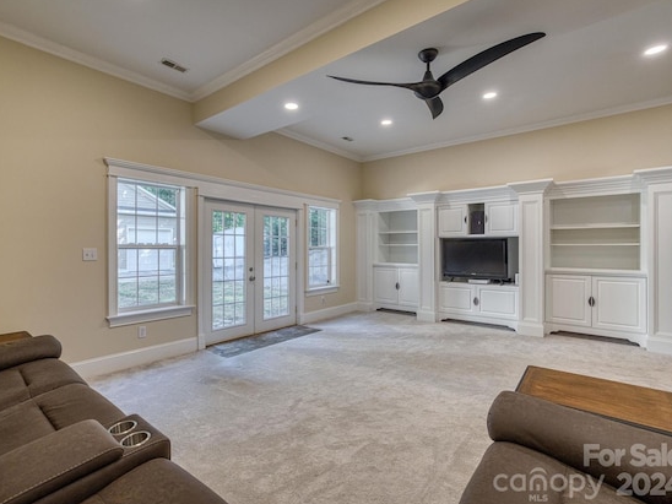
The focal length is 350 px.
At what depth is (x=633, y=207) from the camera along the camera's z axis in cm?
508

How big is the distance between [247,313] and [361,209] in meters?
3.31

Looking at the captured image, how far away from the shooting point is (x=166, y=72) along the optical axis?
3676mm

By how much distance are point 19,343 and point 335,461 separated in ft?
7.61

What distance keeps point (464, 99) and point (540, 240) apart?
7.47ft

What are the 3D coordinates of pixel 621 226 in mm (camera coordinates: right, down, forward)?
(3809, -344, 4873)

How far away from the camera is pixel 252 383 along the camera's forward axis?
324cm

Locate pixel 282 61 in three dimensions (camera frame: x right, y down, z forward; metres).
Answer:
(-0.53, -1.84, 3.34)

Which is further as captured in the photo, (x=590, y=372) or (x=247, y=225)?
(x=247, y=225)

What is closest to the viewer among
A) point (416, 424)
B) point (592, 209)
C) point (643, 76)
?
point (416, 424)

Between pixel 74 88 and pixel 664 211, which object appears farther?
pixel 664 211

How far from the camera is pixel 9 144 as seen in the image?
289 cm

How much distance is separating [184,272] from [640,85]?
19.1ft

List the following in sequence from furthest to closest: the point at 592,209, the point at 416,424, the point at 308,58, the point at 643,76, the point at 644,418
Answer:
the point at 592,209
the point at 643,76
the point at 308,58
the point at 416,424
the point at 644,418

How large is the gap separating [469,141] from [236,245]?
4.30 m

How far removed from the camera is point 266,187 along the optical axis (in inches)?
203

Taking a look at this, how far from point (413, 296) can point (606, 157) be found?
3490 millimetres

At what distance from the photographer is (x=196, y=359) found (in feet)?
12.8

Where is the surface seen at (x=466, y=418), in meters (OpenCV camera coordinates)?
(0.97, 1.25, 2.65)

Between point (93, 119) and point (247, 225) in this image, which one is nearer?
point (93, 119)

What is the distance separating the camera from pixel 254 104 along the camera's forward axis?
12.3 feet

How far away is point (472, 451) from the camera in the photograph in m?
2.23

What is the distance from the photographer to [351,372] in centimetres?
358
